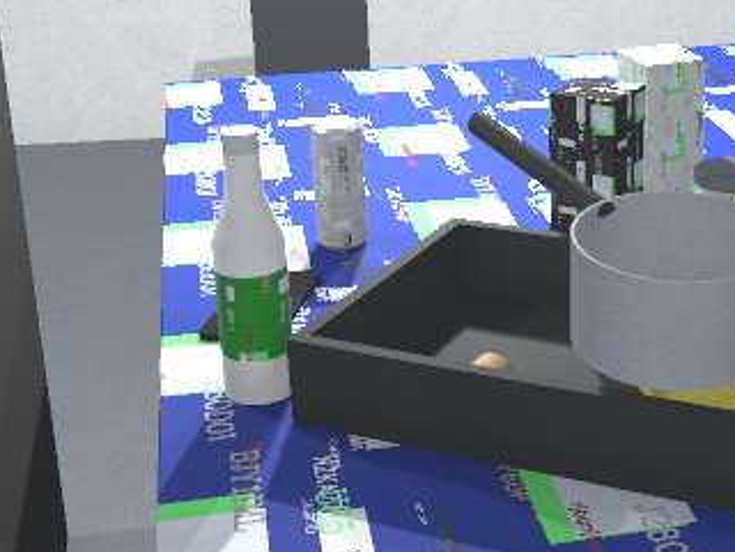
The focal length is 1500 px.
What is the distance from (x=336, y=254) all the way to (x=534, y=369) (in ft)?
1.157

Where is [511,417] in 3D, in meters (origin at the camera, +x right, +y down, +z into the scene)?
(0.109, 0.108, 1.147)

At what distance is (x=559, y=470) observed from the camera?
1.143 m

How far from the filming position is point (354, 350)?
1199mm

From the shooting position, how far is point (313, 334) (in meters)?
1.237

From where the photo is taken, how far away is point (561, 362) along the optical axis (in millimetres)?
1320

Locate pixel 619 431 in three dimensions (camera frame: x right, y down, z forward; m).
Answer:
(0.185, 0.115, 1.104)

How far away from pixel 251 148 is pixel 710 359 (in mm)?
401

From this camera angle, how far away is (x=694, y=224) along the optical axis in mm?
1257

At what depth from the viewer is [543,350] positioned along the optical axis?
1343mm

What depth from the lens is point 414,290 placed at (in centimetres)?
138.6

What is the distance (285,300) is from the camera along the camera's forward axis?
4.177 feet

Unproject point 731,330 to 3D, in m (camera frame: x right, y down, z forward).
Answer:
(0.277, 0.042, 1.129)

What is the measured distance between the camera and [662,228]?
4.152ft

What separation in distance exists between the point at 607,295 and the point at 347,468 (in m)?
0.240
